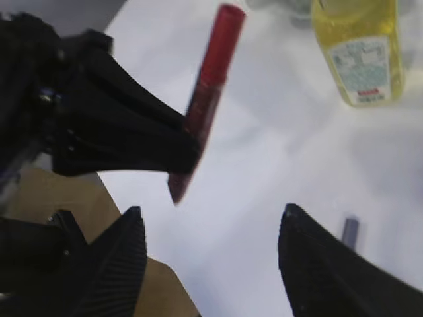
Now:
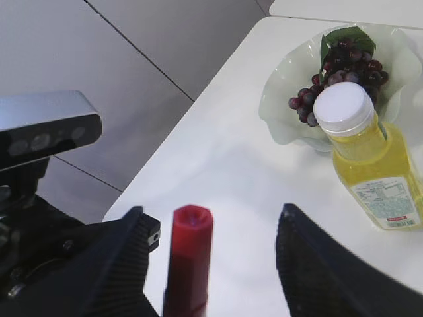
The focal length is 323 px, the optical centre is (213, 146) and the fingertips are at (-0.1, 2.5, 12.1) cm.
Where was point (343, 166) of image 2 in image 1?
[323, 21]
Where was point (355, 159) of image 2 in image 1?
[339, 12]
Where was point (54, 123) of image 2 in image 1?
out of view
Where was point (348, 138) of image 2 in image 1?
out of view
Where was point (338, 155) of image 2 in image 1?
[319, 7]
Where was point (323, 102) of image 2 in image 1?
out of view
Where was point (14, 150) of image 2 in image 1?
out of view
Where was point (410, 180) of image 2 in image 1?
[393, 45]
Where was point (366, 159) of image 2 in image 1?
[351, 12]
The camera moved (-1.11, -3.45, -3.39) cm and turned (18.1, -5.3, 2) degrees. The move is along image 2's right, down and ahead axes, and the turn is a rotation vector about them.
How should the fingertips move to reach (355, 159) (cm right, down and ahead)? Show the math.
Same point in image 1: (339, 12)
Lens distortion: small
With the camera's turn undone = (339, 12) rotated by (-18.1, 5.3, -2) degrees = (361, 114)
Parallax in y = 114 - 159 = -45 px
Pixels from centre = 114 - 146 = -32 px
Depth = (focal length · move down - pixels from centre · move ahead) / parallax = (323 · (-3.45) - (-32) · (-3.39)) / (-45) = (-1114.35 - 108.48) / (-45) = -1222.83 / (-45) = 27.2 cm
Right of the camera = (x - centre x) · depth / focal length = (355 - 213) · 27.2 / 323 = 12.0 cm
Down from the camera = (y - centre y) · depth / focal length = (159 - 146) · 27.2 / 323 = 1.1 cm
Offset = (right, down, depth) - fingertips = (12.0, 1.1, 27.2) - (-0.1, 2.5, 12.1) = (12.1, -1.4, 15.1) cm
If I closed now, would that point be between the fingertips? no
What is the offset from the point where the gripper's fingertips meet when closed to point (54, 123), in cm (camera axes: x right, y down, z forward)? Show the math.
Same point in image 1: out of view, so can't triangulate
Estimated depth ≈ 17.8 cm
Right of the camera ≈ -8.6 cm
Down from the camera ≈ -1.2 cm
Offset = (right, down, depth) - fingertips = (-8.6, -1.2, 17.8) - (-0.1, 2.5, 12.1) = (-8.5, -3.7, 5.7) cm
If I closed now, would that point be between the fingertips? no
